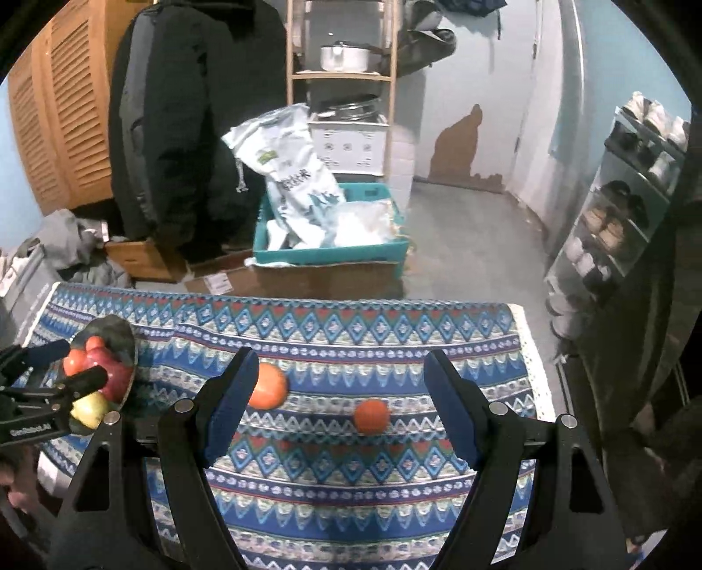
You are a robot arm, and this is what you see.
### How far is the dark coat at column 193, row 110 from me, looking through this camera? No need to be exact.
45cm

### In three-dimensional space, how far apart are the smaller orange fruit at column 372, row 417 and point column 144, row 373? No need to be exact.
36cm

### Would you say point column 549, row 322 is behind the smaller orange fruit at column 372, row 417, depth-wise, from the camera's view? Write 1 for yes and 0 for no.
1

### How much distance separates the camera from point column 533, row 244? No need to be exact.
119cm

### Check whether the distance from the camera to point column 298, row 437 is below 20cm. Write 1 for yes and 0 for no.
0

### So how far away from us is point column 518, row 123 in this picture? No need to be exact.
118cm

